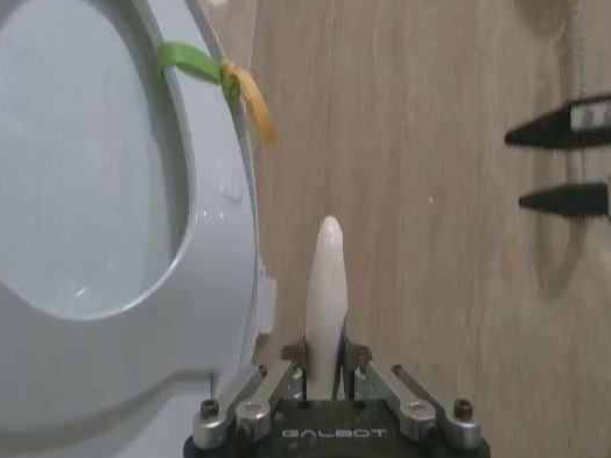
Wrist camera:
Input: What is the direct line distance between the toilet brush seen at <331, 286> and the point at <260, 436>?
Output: 8.6 cm
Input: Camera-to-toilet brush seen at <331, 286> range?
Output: 19.5 cm
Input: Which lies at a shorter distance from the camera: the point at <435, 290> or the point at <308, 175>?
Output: The point at <435, 290>
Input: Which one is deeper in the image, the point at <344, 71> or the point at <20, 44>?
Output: The point at <344, 71>
